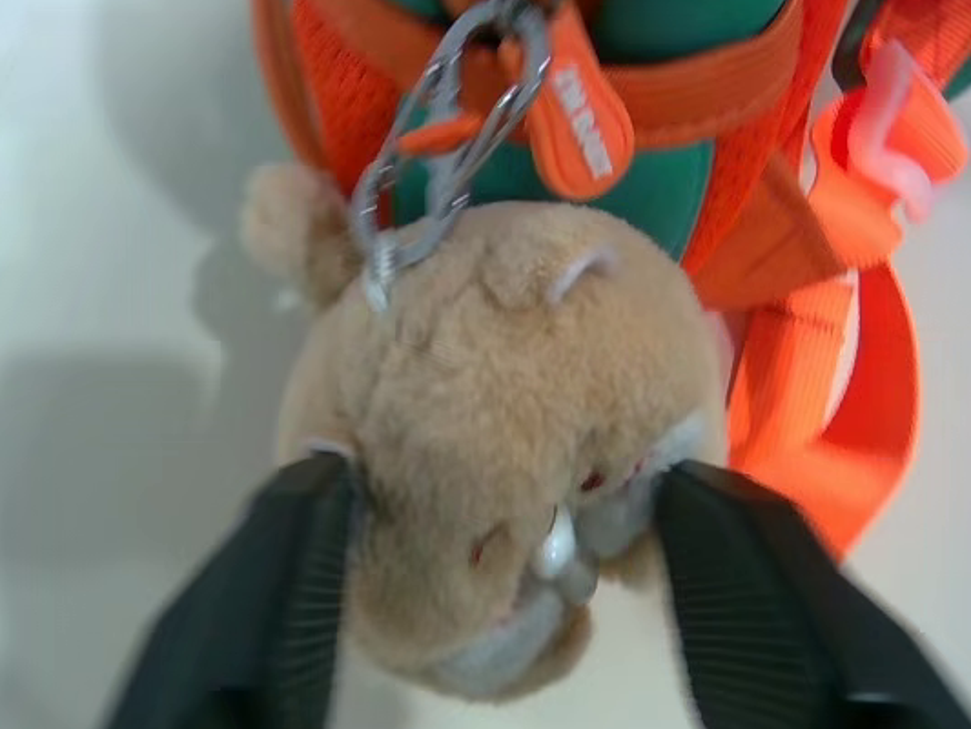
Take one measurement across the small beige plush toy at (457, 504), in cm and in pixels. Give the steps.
Real size ≈ 7.2 cm
Edges: (431, 689), (502, 202)
Size in the image = √((502 - 431)² + (689 - 202)²) = 492 px
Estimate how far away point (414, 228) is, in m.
0.100
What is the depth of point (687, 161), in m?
0.109
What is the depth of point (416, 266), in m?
0.098
